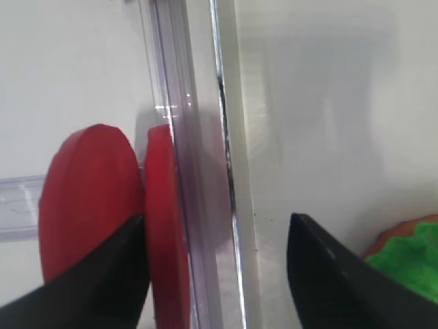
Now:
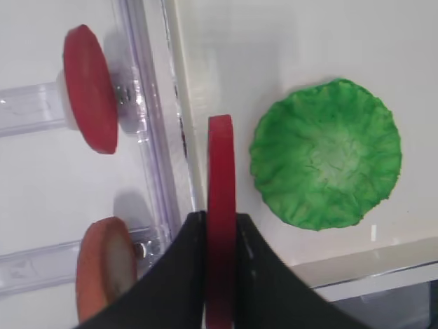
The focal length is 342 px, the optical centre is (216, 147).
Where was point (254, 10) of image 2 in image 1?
[366, 89]
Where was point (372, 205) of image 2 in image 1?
out of view
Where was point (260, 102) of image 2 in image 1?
[362, 222]
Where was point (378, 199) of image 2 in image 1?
out of view
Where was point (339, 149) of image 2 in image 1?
out of view
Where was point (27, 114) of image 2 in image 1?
[32, 212]
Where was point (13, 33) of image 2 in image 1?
[21, 106]
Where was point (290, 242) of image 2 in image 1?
out of view
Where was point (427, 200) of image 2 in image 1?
out of view
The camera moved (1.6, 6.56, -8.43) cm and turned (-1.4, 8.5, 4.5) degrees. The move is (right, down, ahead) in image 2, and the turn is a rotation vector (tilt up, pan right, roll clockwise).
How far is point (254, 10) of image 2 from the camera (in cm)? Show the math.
Match in image 1: (366, 89)
Lens distortion: small
Corrected for the turn = (366, 89) rotated by (1.4, -8.5, -4.5) degrees = (304, 74)
Disparity in y = 74 − 10 = 64 px
Pixels from centre = 74 − 147 = -73 px
Depth = (focal length × move down − pixels from centre × move ahead) / disparity = (342 × 6.56 − (-73) × (-8.43)) / 64 = (2243.52 − 615.39) / 64 = 1628.13 / 64 = 25.4 cm
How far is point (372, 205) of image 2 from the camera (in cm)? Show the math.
Match in image 1: out of view, so can't triangulate
Depth ≈ 27.4 cm
